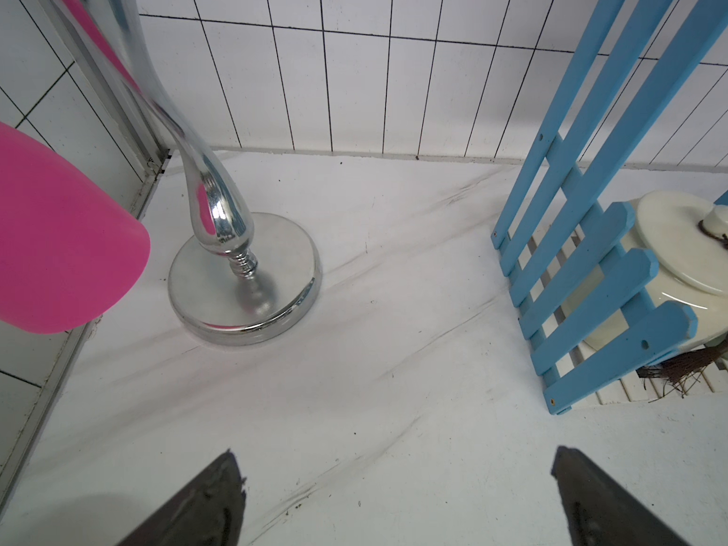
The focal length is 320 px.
Is the cream canister at (701, 274) left or right of the gripper, and by how much?
Options: right 213 mm | left 213 mm
-> right 213 mm
How far forward along the gripper's pointing direction does the cream canister at (701, 274) sit relative to the gripper's fingertips?
Options: 418 mm | 286 mm | 196 mm | 134 mm
-> 134 mm
